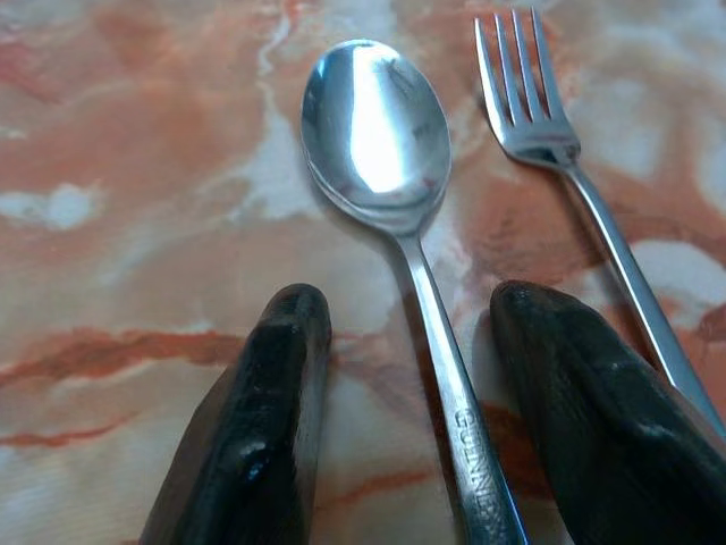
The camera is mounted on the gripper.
From the camera's point of view, is the spot at pixel (420, 523) or the spoon at pixel (380, 137) farther away?
Answer:
The spoon at pixel (380, 137).
Is the fork at pixel (533, 101) in excess of 5.6 centimetres from the lens? (Y/N)
Answer:
Y.
Kindly provide the distance between the spot at pixel (542, 153) and the fork at pixel (533, 101).
Answer:
~2.2 centimetres.
I'd like to know the distance between the spoon at pixel (380, 137) and the spot at pixel (89, 424).
Answer:
~9.9 centimetres.
